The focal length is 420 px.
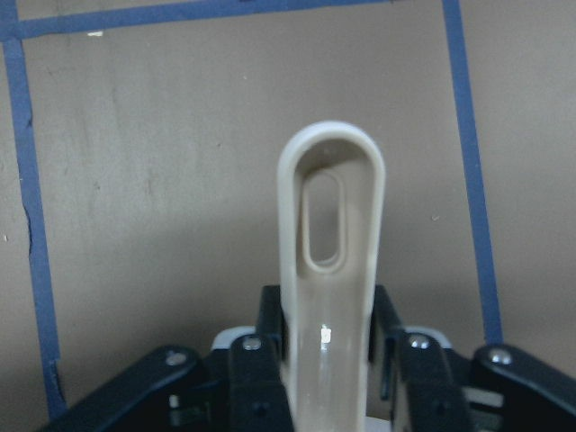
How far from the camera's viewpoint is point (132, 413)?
8.7 cm

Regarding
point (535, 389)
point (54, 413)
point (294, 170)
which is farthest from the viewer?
point (54, 413)

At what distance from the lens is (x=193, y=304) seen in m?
0.22

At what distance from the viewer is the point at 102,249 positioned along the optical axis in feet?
0.72

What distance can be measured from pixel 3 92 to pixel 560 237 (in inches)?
12.33

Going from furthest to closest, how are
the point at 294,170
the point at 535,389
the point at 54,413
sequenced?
the point at 54,413 → the point at 294,170 → the point at 535,389

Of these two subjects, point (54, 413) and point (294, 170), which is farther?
point (54, 413)

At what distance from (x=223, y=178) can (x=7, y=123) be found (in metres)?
0.12

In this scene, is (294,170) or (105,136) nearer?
(294,170)

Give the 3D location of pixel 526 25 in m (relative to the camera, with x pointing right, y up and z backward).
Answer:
(0.133, 0.107, -0.235)

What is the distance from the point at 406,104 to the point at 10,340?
24.6 cm

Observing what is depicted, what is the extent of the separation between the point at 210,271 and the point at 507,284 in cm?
16.2

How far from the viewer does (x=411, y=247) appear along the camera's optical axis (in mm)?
226

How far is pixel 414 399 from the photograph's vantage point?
8.4 cm

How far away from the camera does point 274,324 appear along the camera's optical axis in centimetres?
12.5

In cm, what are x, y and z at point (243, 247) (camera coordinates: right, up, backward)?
(-2.6, -1.8, -22.4)

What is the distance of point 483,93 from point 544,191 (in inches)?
2.51

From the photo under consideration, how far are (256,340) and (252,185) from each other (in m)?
0.13

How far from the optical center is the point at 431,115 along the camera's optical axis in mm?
230

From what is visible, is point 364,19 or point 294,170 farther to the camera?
point 364,19

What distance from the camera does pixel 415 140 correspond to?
22.9cm

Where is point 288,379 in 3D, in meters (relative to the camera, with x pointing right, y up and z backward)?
(-0.001, -0.056, -0.142)

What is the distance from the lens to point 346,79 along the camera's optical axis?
0.753ft
